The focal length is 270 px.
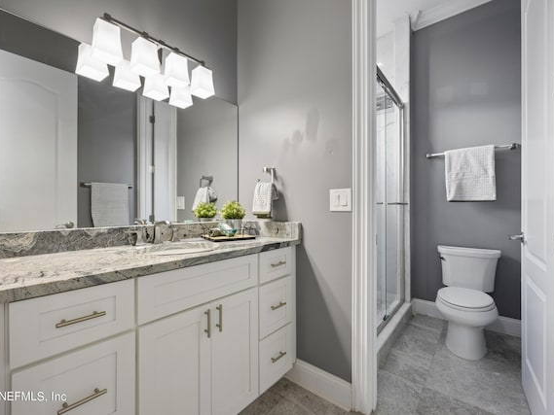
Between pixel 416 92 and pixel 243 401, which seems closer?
pixel 243 401

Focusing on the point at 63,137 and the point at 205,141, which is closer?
the point at 63,137

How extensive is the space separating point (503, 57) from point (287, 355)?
2880 millimetres

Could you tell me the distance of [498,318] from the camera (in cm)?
228

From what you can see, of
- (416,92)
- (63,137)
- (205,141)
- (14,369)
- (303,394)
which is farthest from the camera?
(416,92)

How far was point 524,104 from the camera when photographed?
5.25 ft

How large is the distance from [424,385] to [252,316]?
1.16 metres

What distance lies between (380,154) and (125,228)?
74.9 inches

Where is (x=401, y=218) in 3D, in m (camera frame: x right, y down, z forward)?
(1.20, 0.10, 2.64)

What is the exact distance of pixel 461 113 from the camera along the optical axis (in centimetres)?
247

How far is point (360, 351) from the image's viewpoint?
142cm

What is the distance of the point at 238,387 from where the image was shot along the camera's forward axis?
4.09 feet

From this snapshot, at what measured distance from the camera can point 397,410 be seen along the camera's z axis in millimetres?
1434

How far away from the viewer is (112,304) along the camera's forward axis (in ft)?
2.77

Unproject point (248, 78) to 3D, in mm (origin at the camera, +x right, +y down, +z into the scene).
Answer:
(-207, -936, 1945)

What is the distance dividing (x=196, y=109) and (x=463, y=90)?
7.69 ft

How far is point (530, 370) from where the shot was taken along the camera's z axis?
1.43 metres

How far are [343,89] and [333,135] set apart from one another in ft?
0.81

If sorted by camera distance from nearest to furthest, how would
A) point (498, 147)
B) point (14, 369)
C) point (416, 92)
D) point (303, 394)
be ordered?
point (14, 369)
point (303, 394)
point (498, 147)
point (416, 92)

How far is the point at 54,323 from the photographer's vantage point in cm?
73

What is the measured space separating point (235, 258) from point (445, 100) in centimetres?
251

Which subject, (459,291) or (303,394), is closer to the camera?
(303,394)

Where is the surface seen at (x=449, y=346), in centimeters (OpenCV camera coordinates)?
(126, 102, 200)
